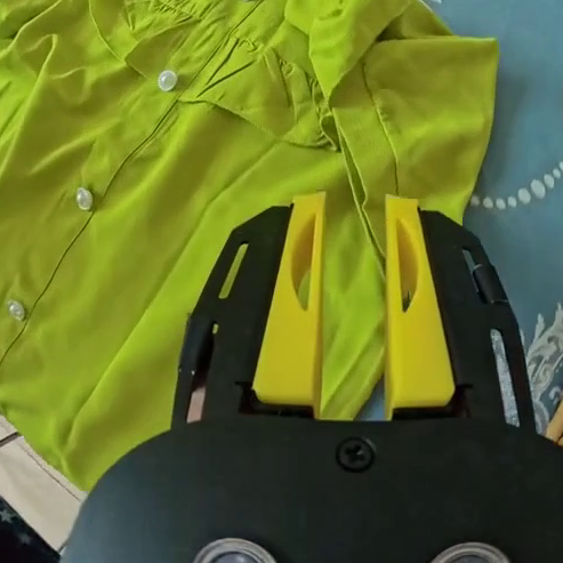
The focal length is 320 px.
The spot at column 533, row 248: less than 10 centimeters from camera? no
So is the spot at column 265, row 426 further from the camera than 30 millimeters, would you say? yes
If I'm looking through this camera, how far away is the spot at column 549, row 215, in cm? 22.9 centimeters
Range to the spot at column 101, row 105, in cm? 25.7 centimeters
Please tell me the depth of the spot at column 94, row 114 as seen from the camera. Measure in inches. 10.2 inches
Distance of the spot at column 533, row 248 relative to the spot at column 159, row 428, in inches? 14.3 inches
